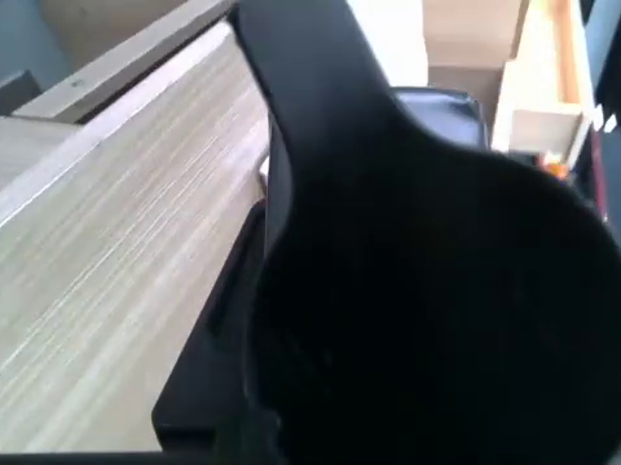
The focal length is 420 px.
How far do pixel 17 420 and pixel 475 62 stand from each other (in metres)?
1.03

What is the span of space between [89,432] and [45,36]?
0.94 m

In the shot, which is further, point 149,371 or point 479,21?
point 479,21

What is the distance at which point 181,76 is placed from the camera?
31.5 cm

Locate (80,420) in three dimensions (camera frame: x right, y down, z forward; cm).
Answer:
(-15.7, 12.9, 28.8)

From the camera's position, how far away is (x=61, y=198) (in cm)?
24.1

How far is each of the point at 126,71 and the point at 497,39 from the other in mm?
839

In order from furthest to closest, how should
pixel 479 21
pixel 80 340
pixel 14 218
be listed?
pixel 479 21 > pixel 80 340 > pixel 14 218

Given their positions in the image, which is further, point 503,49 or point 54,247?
point 503,49

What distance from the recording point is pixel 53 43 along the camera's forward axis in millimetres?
935

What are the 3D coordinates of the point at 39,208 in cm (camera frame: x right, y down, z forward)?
(-14.8, -1.3, 23.0)

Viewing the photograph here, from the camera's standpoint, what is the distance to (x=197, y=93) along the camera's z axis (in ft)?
1.10

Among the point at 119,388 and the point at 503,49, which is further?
the point at 503,49

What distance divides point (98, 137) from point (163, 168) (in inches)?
2.41

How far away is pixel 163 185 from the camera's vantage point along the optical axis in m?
0.32

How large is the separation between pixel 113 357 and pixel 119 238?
0.09 meters

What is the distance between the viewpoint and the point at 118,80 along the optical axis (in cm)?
35.0

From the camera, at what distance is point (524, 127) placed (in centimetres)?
101.3

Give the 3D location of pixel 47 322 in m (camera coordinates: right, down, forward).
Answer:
(-0.155, 0.053, 0.248)

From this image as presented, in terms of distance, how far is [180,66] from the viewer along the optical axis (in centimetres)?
32.1

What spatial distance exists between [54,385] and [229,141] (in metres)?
0.24

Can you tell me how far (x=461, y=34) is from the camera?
3.057 ft

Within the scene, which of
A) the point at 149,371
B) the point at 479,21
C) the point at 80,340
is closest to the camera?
the point at 80,340
